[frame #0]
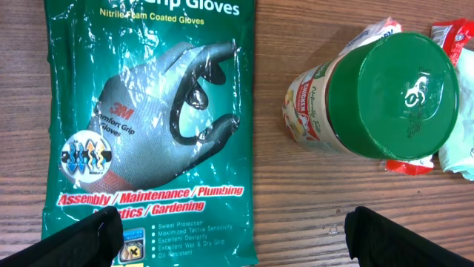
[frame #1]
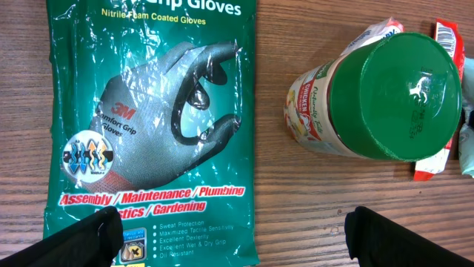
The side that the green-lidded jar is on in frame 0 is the right.
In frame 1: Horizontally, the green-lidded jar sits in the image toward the right.
